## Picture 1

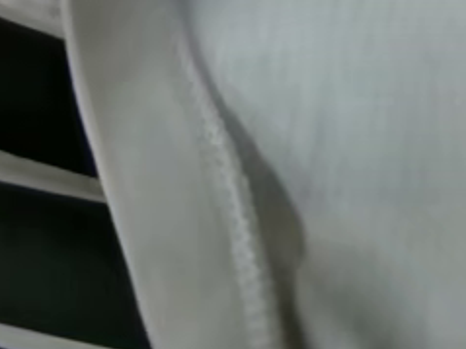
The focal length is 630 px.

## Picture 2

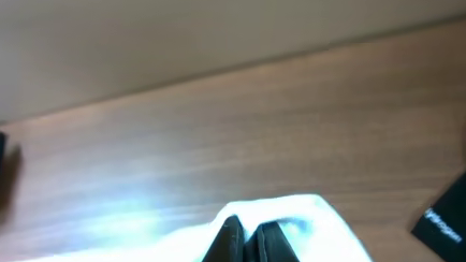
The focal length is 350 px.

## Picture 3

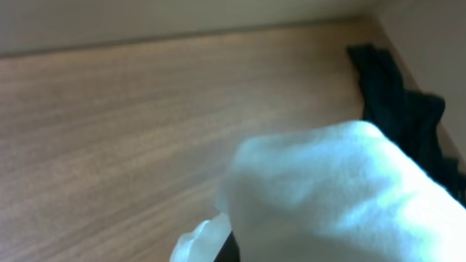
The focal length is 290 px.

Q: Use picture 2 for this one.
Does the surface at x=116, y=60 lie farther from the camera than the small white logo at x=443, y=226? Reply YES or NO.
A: YES
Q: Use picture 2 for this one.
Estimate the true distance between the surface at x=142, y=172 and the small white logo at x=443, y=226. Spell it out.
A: forty-six centimetres
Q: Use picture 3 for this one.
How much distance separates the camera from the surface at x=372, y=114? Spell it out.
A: sixty-five centimetres
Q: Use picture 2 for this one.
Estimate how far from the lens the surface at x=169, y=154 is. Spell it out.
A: sixty-one centimetres
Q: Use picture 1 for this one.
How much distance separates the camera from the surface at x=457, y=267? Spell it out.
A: eight centimetres
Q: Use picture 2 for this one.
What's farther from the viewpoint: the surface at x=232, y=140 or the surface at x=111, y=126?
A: the surface at x=111, y=126
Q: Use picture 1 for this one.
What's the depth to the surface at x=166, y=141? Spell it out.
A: nine centimetres
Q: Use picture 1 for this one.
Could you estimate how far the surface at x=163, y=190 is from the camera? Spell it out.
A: nine centimetres
